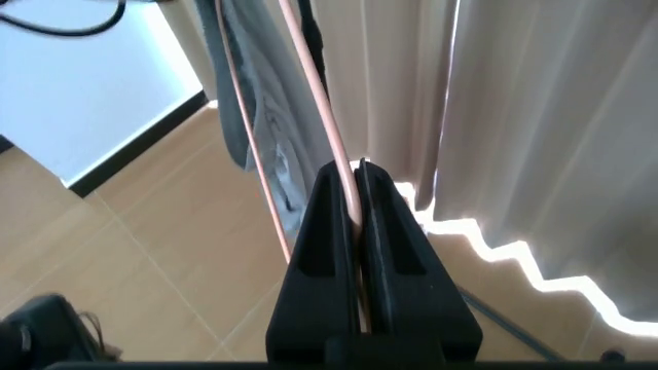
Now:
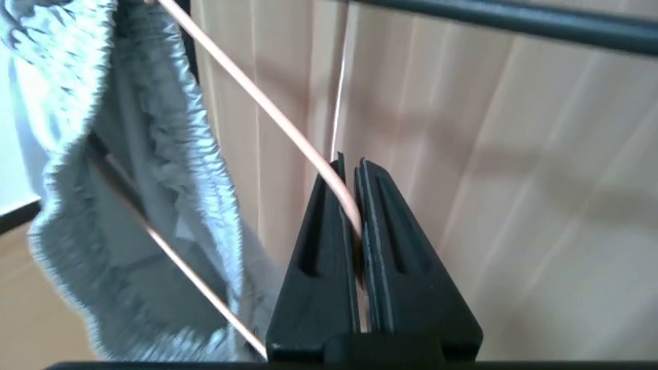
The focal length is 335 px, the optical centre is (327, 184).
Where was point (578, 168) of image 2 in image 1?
out of view
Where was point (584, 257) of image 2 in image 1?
out of view
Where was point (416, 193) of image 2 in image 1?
[568, 57]
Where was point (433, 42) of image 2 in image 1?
out of view
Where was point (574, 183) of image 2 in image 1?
out of view
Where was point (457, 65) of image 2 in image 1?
out of view
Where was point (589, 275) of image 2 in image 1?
out of view
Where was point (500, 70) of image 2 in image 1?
out of view
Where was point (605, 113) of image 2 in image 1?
out of view
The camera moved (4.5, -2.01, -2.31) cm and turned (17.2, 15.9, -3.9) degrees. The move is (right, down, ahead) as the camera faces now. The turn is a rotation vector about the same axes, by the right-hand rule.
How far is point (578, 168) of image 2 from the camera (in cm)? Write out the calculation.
In image 1: out of view, so can't triangulate
Depth by eye ≈ 47.0 cm
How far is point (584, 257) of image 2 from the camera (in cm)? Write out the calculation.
In image 1: out of view, so can't triangulate
Depth by eye ≈ 54.7 cm
